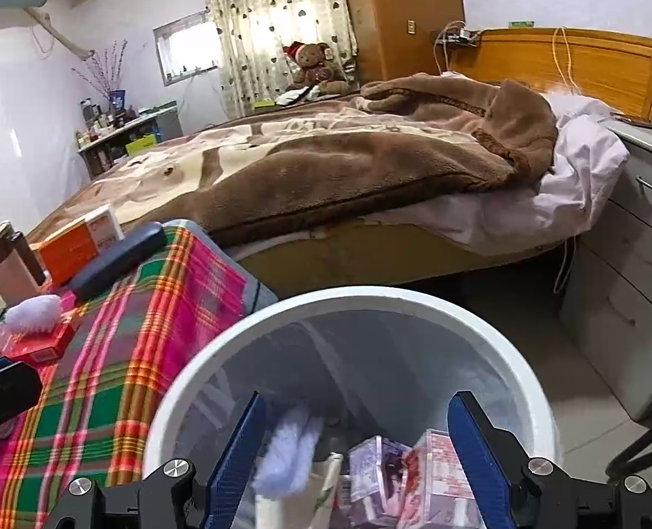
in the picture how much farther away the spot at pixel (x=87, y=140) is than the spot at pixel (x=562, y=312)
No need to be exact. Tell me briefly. Approximately 131 cm.
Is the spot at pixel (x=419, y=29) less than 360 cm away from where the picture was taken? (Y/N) Y
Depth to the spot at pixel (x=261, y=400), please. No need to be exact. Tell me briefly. About 11 cm from the camera.
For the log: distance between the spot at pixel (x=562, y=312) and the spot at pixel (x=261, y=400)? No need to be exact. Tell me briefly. Estimated: 92 cm.
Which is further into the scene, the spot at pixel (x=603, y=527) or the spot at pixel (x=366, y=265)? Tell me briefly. The spot at pixel (x=366, y=265) is the farther one.
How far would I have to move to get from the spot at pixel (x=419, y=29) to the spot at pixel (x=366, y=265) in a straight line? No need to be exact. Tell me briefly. Looks like 174 cm.
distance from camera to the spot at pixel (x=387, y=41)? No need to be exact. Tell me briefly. I'd estimate 168 cm.
